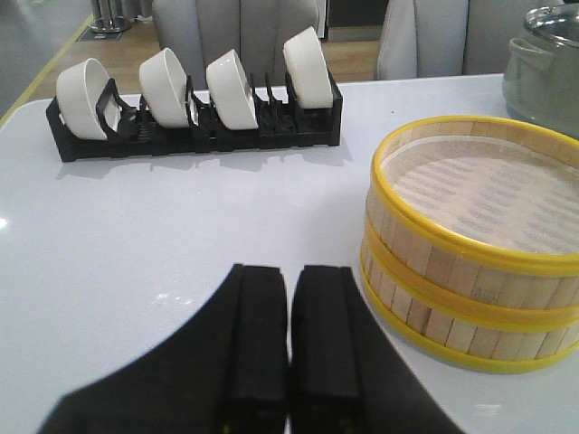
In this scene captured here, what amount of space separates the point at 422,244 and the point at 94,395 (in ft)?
0.994

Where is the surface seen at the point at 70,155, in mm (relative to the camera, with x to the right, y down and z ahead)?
(-308, -57, 624)

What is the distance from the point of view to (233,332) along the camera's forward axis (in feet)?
0.282

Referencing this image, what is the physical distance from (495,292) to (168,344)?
301 mm

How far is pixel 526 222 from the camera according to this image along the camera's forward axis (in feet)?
1.262

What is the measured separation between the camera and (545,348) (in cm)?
35.6

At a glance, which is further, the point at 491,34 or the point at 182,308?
the point at 491,34

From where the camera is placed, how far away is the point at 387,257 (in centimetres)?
38.1

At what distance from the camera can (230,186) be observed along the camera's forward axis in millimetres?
584

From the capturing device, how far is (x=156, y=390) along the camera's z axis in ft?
0.223

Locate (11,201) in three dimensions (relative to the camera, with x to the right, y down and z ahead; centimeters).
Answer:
(-34.8, 0.5, 55.7)

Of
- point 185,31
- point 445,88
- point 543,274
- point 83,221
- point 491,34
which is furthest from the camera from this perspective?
point 185,31

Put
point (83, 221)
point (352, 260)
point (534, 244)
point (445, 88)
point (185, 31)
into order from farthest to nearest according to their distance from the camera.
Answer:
point (185, 31)
point (445, 88)
point (83, 221)
point (352, 260)
point (534, 244)

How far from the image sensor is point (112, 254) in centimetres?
48.4

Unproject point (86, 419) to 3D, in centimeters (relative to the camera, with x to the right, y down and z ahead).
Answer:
(-2.8, 3.0, 6.1)

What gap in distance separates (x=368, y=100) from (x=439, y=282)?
0.507m

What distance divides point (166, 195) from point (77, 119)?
165 mm

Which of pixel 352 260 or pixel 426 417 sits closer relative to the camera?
pixel 426 417

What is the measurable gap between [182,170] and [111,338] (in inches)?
10.65

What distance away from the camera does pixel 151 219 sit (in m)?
0.532

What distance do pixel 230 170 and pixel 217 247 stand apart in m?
0.153

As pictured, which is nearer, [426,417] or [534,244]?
[426,417]

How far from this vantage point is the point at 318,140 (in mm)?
660
